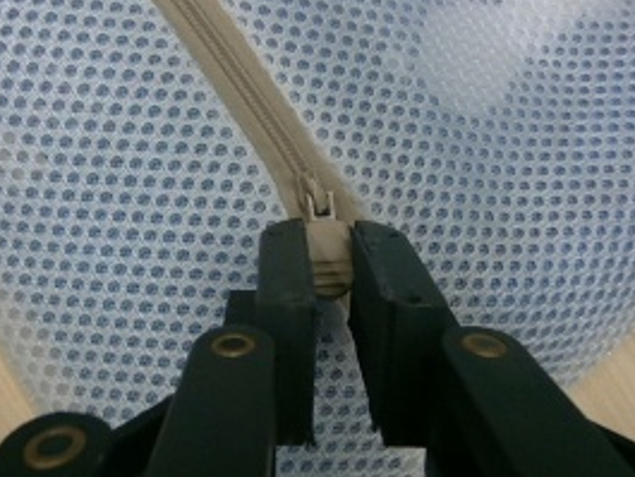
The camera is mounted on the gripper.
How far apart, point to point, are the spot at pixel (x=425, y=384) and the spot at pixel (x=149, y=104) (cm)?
7.9
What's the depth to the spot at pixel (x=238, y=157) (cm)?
10.9
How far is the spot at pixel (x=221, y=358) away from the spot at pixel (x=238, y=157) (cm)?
5.4
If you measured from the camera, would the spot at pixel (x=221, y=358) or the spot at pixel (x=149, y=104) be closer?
spot at pixel (x=221, y=358)
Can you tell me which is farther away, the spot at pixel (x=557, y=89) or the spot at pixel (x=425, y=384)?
spot at pixel (x=557, y=89)
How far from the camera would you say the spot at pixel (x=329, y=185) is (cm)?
11.1
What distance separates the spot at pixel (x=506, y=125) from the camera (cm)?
12.5
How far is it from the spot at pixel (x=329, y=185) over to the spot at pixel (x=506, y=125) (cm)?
4.6
